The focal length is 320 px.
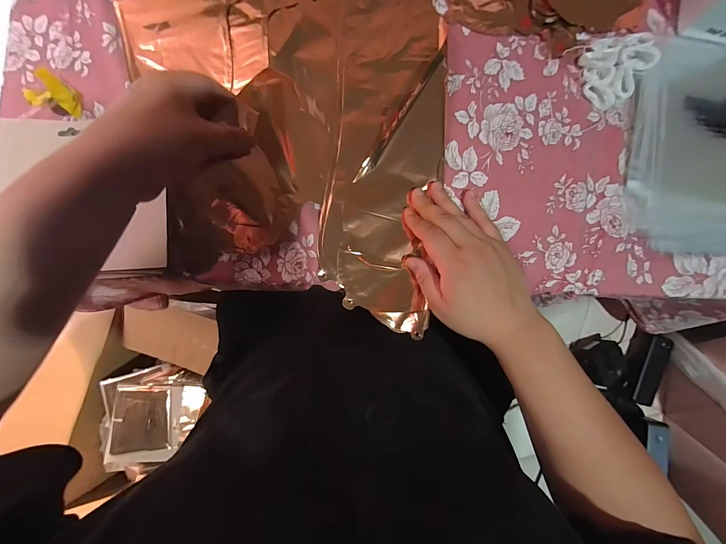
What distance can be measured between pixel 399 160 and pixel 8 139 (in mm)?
436

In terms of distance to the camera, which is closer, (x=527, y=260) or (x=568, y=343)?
(x=527, y=260)

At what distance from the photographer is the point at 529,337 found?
31.2 cm

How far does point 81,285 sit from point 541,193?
1.587ft

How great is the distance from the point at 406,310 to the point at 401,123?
216 millimetres

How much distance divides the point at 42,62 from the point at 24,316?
32.4 centimetres

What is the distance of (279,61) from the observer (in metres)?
0.368

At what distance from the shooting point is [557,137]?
15.12 inches

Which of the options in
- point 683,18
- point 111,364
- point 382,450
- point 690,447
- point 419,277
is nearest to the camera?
point 382,450

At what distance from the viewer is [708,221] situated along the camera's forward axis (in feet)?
1.270

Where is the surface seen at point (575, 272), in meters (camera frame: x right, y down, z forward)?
(0.248, 0.000, 0.370)

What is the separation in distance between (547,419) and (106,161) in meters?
0.443

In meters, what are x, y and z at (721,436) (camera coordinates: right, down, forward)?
(0.685, 0.313, 0.606)

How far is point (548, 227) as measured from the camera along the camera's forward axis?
37.6 centimetres

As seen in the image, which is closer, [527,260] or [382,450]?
[382,450]

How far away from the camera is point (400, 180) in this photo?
370 millimetres

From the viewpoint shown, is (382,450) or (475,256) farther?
(475,256)

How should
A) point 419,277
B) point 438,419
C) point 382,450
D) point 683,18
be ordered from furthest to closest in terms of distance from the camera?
1. point 683,18
2. point 419,277
3. point 438,419
4. point 382,450

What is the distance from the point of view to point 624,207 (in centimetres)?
38.1

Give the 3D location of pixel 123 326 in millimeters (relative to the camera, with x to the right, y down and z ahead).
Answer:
(-645, 146, 862)

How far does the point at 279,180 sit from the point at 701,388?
2.892 feet

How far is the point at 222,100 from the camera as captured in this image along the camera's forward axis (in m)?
0.305

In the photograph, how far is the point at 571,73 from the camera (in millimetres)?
387
